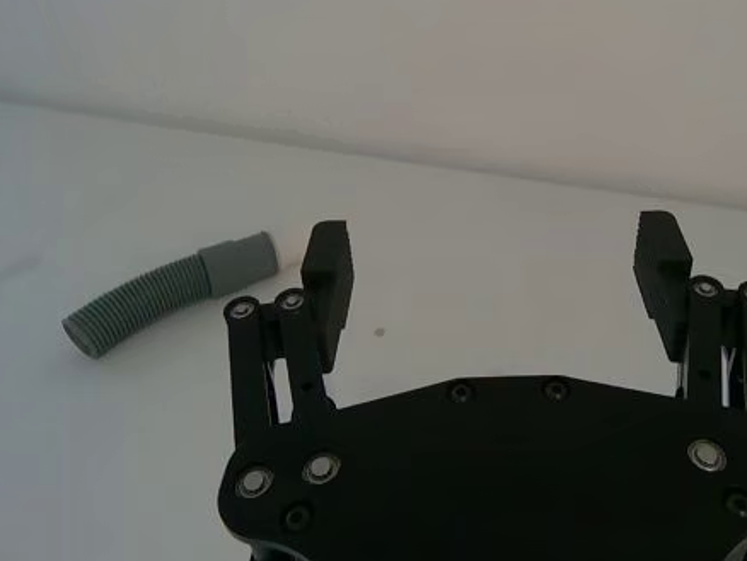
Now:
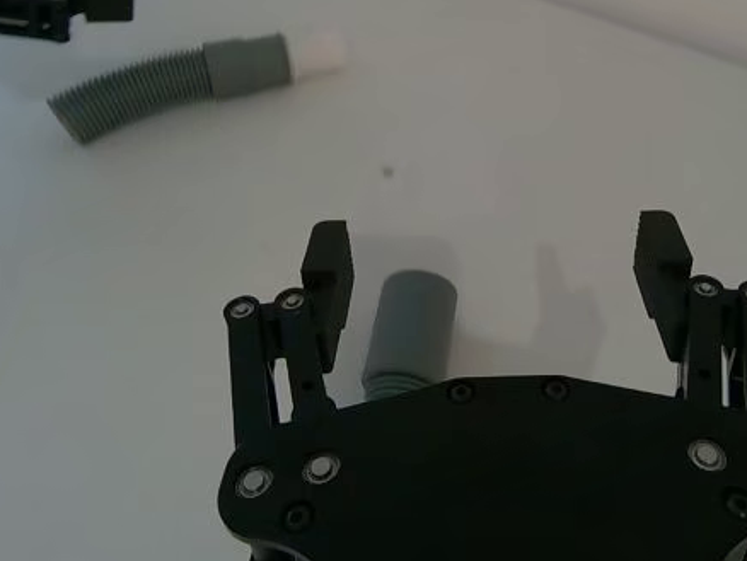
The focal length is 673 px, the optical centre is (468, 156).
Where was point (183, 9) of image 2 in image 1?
[165, 226]
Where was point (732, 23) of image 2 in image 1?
[632, 164]
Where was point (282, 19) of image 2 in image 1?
[256, 221]
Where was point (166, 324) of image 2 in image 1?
[202, 506]
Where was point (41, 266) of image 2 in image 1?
[70, 477]
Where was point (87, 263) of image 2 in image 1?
[115, 464]
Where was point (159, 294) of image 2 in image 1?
[190, 479]
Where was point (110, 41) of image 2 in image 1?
[101, 264]
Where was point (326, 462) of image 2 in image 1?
on the gripper
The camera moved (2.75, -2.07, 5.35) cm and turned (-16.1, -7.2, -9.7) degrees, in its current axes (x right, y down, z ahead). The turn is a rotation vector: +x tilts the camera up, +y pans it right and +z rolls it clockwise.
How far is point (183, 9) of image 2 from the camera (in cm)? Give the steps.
Same point in image 1: (165, 226)
Lens distortion: small
With the camera's turn undone = (165, 226) rotated by (16.1, 7.2, 9.7) degrees = (266, -7)
Disparity in x = 266 − 183 = 83 px
Pixels from centre = 266 − 468 = -202 px
Depth = (focal length × move right − pixels from centre × move ahead) / disparity = (673 × 2.75 − (-202) × 5.35) / 83 = (1850.75 − (-1080.7)) / 83 = 2931.45 / 83 = 35.3 cm
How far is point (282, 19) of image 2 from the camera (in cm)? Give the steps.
Same point in image 1: (256, 221)
Lens distortion: small
With the camera's turn undone = (256, 221) rotated by (16.1, 7.2, 9.7) degrees = (351, 2)
Disparity in x = 351 − 282 = 69 px
Pixels from centre = 351 − 468 = -117 px
Depth = (focal length × move right − pixels from centre × move ahead) / disparity = (673 × 2.75 − (-117) × 5.35) / 69 = (1850.75 − (-625.95)) / 69 = 2476.7 / 69 = 35.9 cm
